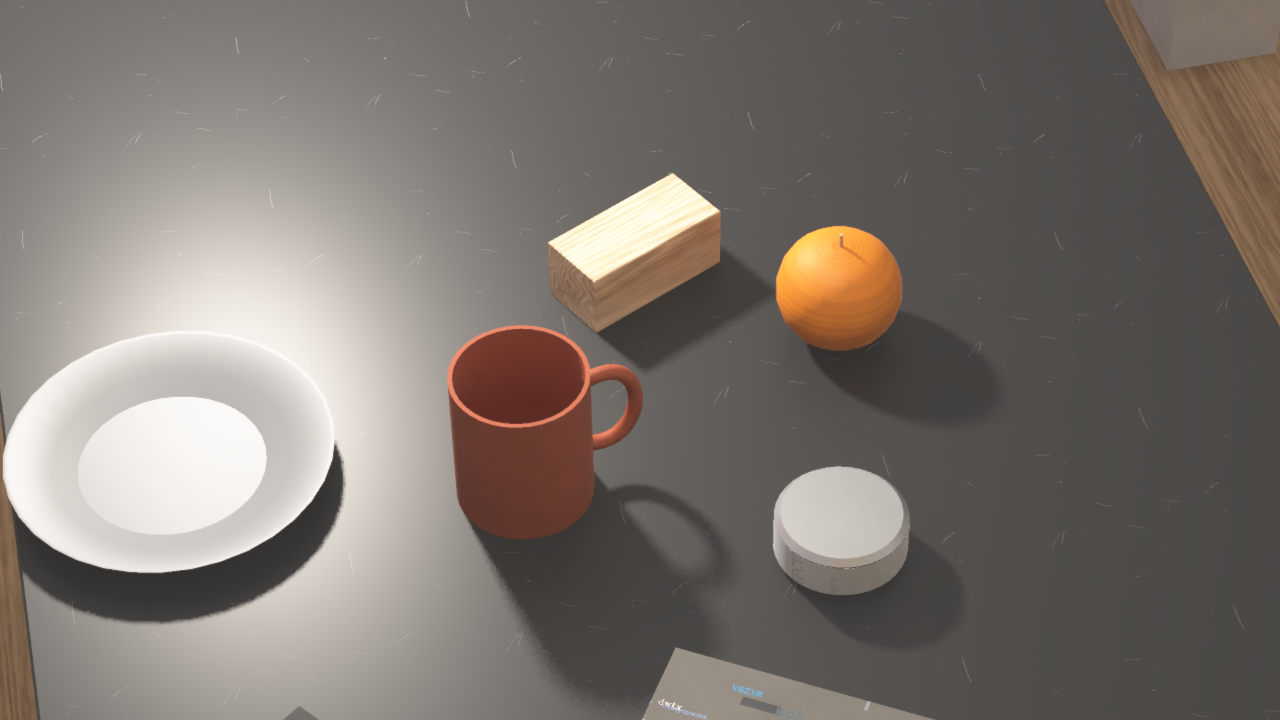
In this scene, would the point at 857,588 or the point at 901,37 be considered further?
the point at 901,37

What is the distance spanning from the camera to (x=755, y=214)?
220.0 cm

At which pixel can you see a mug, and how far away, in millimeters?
(535, 457), 1936 millimeters

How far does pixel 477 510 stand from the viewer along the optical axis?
1.985m

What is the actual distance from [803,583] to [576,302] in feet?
0.941

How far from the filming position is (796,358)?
6.887 ft

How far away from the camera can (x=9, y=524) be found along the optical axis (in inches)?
128.09

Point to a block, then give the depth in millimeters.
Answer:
[634,252], 2104 millimeters

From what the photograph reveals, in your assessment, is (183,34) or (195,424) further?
(183,34)

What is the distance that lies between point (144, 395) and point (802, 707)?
52.4 centimetres

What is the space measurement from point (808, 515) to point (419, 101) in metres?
0.518

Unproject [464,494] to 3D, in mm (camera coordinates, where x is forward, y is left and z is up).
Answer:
(1989, 112, -86)

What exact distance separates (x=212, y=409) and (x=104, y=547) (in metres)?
0.141

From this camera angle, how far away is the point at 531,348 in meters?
1.988

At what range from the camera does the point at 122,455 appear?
6.692ft

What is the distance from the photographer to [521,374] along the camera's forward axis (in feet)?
6.580

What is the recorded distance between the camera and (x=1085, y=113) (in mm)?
2271

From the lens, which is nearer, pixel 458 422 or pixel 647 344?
pixel 458 422

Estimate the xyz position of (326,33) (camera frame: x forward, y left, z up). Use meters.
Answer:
(2.348, 0.236, 0.245)
